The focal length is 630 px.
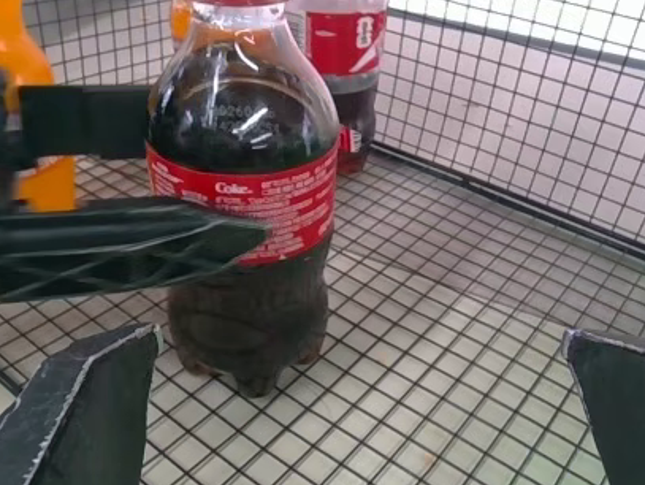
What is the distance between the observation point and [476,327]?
0.282 meters

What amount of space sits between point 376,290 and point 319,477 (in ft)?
0.348

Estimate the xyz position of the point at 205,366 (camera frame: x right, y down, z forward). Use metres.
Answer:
(-0.046, 0.050, 0.248)

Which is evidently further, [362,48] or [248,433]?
[362,48]

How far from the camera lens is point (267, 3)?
0.184 m

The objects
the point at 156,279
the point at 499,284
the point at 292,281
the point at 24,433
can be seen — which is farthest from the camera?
the point at 499,284

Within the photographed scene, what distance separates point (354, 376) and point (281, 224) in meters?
0.085

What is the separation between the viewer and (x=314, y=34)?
324 mm

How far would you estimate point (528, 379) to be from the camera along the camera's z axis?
0.259 metres

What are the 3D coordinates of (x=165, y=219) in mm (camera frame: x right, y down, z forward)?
(-44, -6, 177)

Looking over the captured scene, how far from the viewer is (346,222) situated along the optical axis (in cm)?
34.3

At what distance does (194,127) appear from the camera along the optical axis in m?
0.186

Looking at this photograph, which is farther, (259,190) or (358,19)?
(358,19)

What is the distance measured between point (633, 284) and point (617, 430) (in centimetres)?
25.1

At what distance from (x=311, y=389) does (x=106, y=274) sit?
0.105m

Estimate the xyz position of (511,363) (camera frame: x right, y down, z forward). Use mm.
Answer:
(80, 52, 266)

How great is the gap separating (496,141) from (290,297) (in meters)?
0.251

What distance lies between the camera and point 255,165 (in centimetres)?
18.8

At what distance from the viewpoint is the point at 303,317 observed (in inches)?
9.22

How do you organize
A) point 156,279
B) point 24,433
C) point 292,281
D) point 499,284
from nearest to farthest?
1. point 24,433
2. point 156,279
3. point 292,281
4. point 499,284

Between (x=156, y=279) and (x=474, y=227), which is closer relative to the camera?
(x=156, y=279)

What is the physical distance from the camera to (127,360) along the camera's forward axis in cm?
8.8

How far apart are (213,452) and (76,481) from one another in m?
0.163
